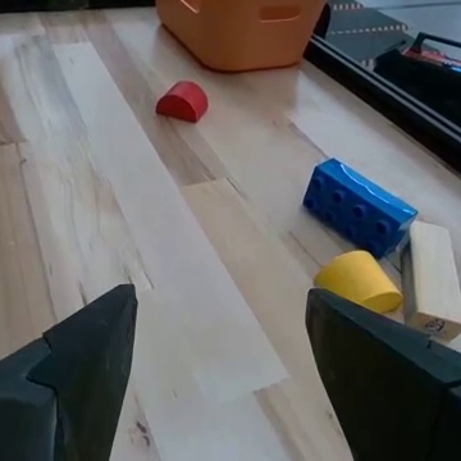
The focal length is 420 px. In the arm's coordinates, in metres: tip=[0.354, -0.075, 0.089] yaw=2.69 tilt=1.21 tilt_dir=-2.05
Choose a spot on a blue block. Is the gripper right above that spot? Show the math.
Blue block: pixel (365, 213)
Spot straight below the gripper: (196, 448)
Offset right in the image ≈ 0.101 m
Offset up in the image ≈ 0.126 m
Image right, in the arm's axes = (cos(yaw), sin(yaw)) = (cos(2.69), sin(2.69)) = (-0.900, 0.436)
Image up, in the arm's axes = (-sin(yaw), cos(yaw)) = (-0.436, -0.900)
Move = offset right * image right + offset up * image up = 0.101 * (-0.900, 0.436) + 0.126 * (-0.436, -0.900) = (-0.146, -0.069) m
New position = tip + move = (0.354, -0.075) + (-0.146, -0.069) = (0.208, -0.144) m
Length of the move = sqrt((-0.146)^2 + (-0.069)^2) = 0.161 m
Lined up (within 0.02 m)? 0.161 >= 0.02, so no
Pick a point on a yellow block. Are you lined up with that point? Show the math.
Yellow block: pixel (354, 277)
Spot straight below the gripper: (196, 448)
Offset right in the image ≈ 0.084 m
Offset up in the image ≈ 0.082 m
Image right, in the arm's axes = (cos(yaw), sin(yaw)) = (cos(2.69), sin(2.69)) = (-0.900, 0.436)
Image up, in the arm's axes = (-sin(yaw), cos(yaw)) = (-0.436, -0.900)
Move = offset right * image right + offset up * image up = 0.084 * (-0.900, 0.436) + 0.082 * (-0.436, -0.900) = (-0.111, -0.037) m
New position = tip + move = (0.354, -0.075) + (-0.111, -0.037) = (0.243, -0.112) m
Length of the move = sqrt((-0.111)^2 + (-0.037)^2) = 0.117 m
Lined up (within 0.02 m)? 0.117 >= 0.02, so no
